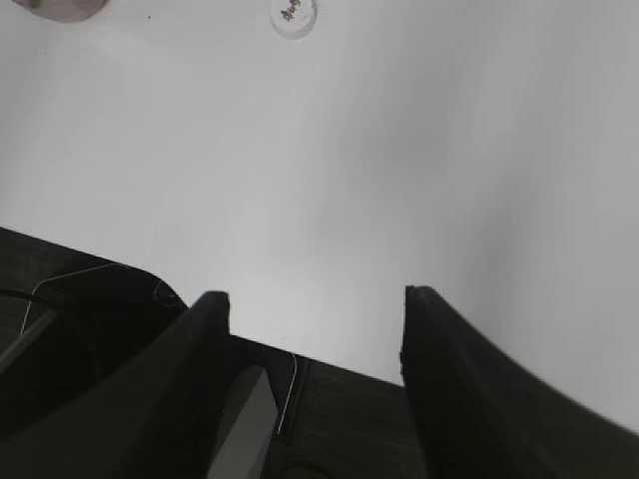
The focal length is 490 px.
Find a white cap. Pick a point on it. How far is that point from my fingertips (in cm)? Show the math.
Where the fingertips would meet: at (316, 323), depth ≈ 12.1 cm
White cap: at (294, 29), depth ≈ 31.4 cm
Forward = object depth - fingertip depth = 31.4 - 12.1 = 19.3 cm
Right of the fingertips ≈ -1.6 cm
Down from the fingertips ≈ -14.8 cm
Straight-line distance = √(forward² + right² + down²) = √(19.3² + (-1.6)² + (-14.8)²) = 24.4 cm
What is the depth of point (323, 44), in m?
0.323
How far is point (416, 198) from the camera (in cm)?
32.5
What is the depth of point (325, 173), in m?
0.327
